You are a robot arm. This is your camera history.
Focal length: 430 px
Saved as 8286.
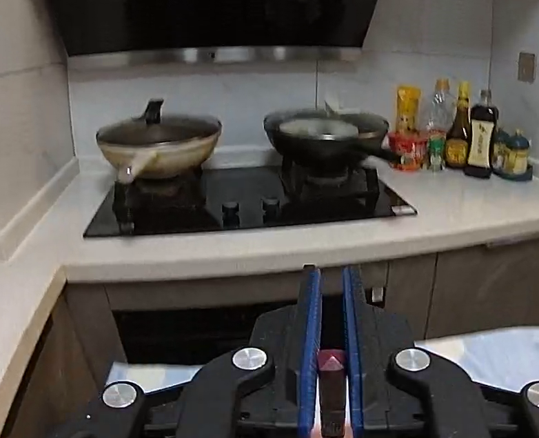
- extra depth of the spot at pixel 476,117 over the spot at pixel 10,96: 12.0 in.
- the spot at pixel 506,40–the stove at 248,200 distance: 40.6 in.
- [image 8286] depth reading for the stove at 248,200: 40.8 in.
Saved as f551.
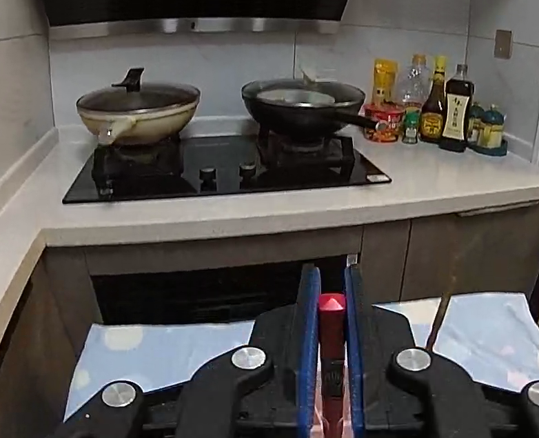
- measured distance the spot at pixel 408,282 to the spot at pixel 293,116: 19.4 in.
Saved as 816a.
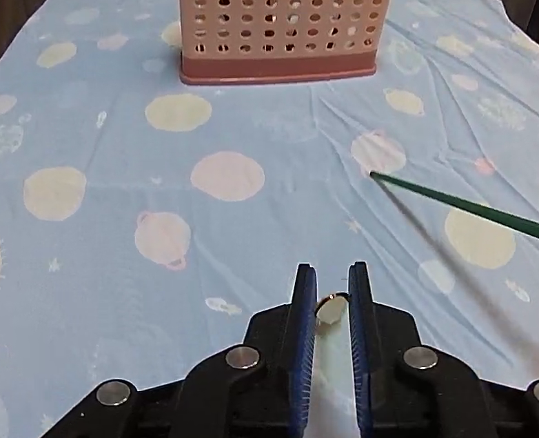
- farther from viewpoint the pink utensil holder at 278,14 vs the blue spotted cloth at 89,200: The pink utensil holder.
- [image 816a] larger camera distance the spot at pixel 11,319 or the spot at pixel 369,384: The spot at pixel 11,319.
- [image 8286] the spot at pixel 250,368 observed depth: 3.1 in.
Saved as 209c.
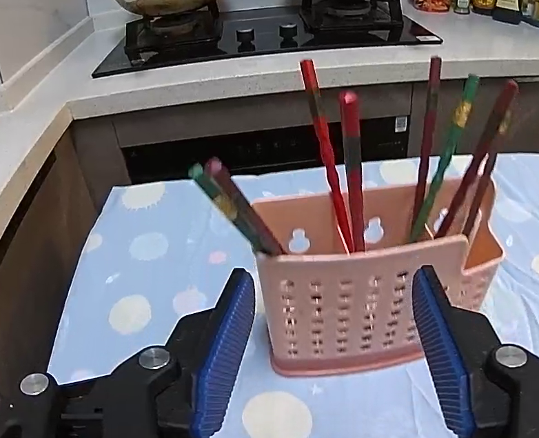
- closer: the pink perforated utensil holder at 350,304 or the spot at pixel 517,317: The pink perforated utensil holder at 350,304.
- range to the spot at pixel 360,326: 11.9 in.
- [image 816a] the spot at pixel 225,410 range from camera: 2.8 in.
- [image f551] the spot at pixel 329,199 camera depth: 35.3 in.
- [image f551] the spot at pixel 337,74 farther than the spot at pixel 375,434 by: 49.3 in.
